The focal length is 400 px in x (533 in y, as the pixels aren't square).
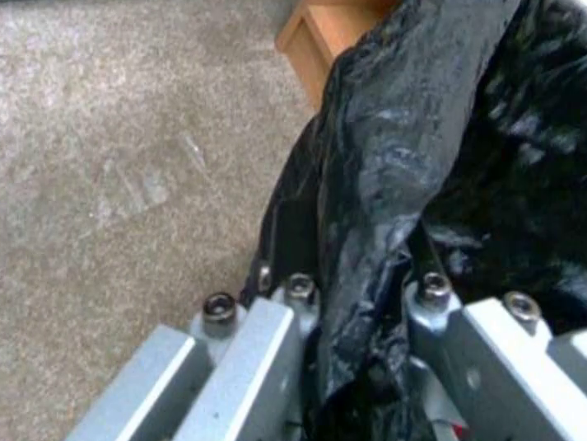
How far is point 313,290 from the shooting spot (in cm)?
10.0

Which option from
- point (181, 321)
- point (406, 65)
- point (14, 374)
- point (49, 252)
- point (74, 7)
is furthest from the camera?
point (74, 7)

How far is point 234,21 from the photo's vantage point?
0.512 meters

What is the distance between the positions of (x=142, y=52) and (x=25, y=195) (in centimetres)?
16.4

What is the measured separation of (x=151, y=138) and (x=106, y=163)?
4.9cm

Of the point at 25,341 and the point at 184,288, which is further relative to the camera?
the point at 184,288

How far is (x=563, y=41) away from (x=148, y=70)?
36.4 cm

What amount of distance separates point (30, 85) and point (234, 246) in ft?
0.660

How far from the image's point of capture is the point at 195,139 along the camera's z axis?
0.413 meters

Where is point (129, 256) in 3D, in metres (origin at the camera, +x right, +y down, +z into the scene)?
(-0.133, 0.022, 0.333)

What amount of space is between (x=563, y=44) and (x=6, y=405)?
13.22 inches

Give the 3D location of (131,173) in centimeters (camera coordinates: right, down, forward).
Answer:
(-14.4, -3.2, 36.0)

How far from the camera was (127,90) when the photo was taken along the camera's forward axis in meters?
0.386

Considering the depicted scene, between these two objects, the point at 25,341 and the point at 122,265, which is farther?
the point at 122,265

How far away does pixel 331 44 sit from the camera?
0.508 m

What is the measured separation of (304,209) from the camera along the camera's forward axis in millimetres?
119

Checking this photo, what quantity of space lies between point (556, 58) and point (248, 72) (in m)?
0.382

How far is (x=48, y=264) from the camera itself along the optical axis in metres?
0.298

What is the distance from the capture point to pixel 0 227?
0.289m

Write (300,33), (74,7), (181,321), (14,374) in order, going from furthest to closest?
(300,33) → (74,7) → (181,321) → (14,374)

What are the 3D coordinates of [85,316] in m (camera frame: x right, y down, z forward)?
(-0.152, 0.052, 0.299)

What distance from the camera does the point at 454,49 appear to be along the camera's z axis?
0.367ft
